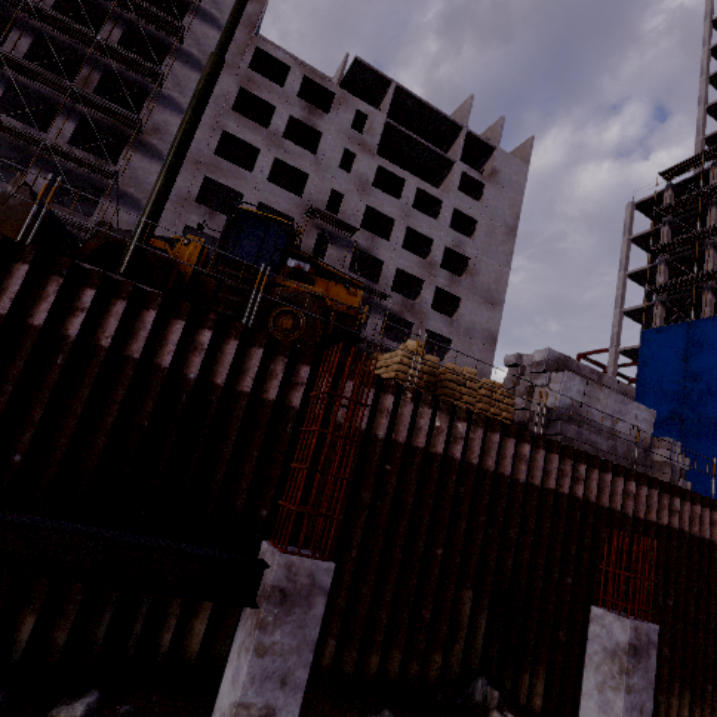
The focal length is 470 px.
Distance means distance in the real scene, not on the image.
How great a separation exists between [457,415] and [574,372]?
5.72 meters

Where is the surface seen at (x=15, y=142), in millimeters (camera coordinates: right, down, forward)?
(-20648, -13034, 28971)

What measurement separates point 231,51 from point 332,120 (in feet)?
28.8

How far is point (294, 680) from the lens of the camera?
14.3 ft

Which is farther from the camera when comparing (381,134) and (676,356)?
(381,134)

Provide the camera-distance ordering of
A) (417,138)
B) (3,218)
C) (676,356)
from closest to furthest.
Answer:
(3,218), (676,356), (417,138)

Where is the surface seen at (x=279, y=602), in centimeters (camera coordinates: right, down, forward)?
(-73, 225, 440)

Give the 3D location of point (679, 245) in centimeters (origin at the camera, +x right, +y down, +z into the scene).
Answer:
(2766, -980, 4037)

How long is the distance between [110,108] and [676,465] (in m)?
35.6

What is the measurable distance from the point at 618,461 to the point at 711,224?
36.2 m

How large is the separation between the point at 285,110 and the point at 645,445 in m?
34.6

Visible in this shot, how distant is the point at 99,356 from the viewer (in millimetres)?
8015

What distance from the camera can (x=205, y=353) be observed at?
8.74 m

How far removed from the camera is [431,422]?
10752 mm

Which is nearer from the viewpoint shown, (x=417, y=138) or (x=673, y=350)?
(x=673, y=350)

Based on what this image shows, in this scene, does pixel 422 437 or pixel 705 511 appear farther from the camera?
pixel 705 511

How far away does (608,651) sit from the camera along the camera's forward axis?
6.37 m

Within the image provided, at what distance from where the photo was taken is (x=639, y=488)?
13321 millimetres

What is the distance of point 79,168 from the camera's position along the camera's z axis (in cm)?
3026

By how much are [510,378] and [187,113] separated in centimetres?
1171

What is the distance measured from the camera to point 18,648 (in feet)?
23.1

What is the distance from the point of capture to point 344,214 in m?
37.9

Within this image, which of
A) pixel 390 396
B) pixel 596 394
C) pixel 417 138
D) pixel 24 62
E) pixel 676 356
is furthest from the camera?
pixel 417 138
